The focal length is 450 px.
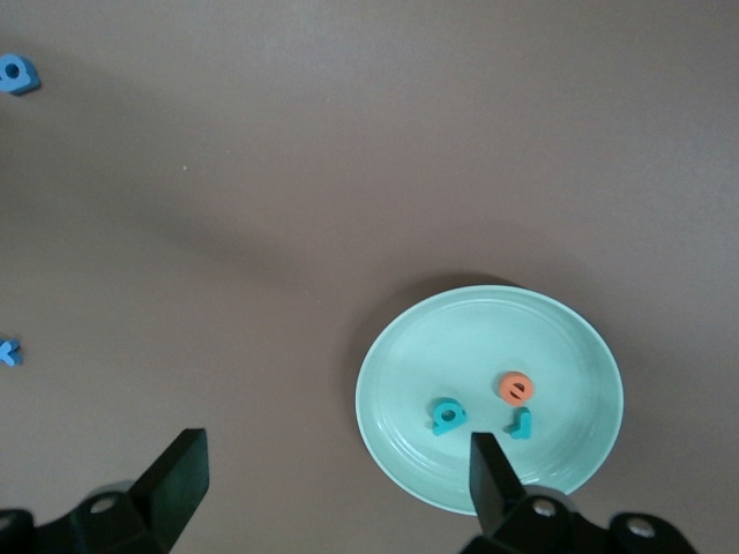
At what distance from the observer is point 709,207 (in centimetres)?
30.3

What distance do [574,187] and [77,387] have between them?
46.3 cm

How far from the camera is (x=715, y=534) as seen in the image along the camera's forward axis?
1.210ft

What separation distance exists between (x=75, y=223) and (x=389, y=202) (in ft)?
0.869

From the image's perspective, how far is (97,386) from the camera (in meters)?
0.413

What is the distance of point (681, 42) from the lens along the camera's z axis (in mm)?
280

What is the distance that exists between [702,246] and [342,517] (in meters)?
0.373

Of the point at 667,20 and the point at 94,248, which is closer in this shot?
the point at 667,20

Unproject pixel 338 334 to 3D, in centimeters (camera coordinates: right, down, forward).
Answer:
(-2.7, 4.5, 36.6)

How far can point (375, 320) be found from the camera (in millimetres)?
358

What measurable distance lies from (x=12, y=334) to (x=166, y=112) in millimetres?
263

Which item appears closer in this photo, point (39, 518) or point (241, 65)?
point (241, 65)

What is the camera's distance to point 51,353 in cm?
41.1

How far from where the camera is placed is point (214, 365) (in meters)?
0.390

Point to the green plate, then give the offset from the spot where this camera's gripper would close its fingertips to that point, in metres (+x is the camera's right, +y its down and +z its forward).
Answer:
[462,346], offset (0.081, -0.007, 0.184)

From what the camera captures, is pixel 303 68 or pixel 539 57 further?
pixel 303 68

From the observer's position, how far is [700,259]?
1.026ft

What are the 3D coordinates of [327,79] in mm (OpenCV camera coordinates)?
(-32, -141, 314)
